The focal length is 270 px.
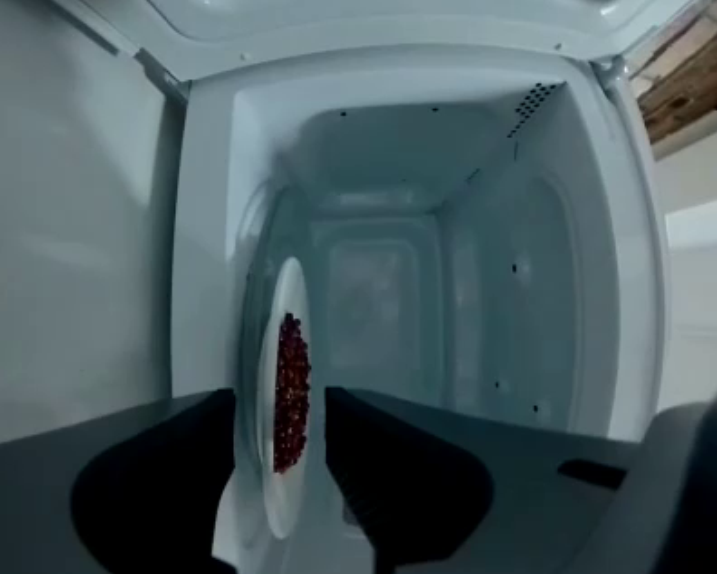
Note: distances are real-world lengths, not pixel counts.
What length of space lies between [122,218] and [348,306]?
30.9 cm

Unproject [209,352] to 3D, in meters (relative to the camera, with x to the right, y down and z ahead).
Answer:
(-0.065, 0.031, 0.109)

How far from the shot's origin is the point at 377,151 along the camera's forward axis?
21.6 cm

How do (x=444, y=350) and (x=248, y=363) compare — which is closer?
(x=248, y=363)

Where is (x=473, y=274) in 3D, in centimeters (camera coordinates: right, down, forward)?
(12.8, -1.2, 30.7)

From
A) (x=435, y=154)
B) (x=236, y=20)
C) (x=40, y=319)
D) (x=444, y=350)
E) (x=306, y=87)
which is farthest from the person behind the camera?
(x=444, y=350)

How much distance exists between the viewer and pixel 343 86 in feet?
0.391

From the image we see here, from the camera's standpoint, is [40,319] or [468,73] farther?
[468,73]

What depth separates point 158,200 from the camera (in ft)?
0.350

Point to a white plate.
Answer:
[283,486]

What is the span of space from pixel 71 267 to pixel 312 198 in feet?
0.888

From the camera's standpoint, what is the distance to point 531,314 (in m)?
0.218

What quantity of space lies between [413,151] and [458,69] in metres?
0.103

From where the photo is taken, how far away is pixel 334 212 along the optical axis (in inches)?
13.74

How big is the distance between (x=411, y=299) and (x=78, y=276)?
353mm

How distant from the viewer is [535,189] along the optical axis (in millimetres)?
176

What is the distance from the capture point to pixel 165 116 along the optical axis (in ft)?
0.339

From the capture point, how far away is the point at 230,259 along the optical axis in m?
0.113
